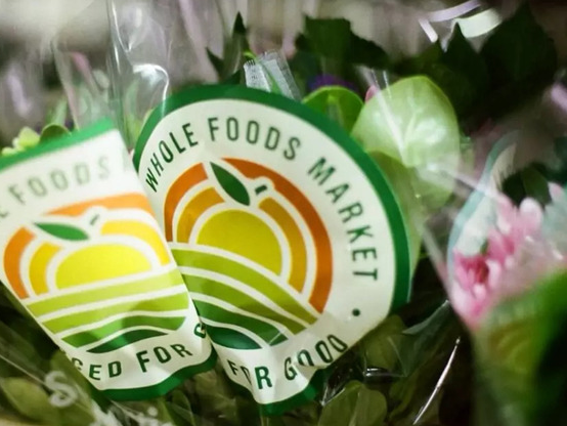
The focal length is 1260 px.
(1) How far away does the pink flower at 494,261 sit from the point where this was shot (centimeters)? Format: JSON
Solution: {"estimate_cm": 36.4}
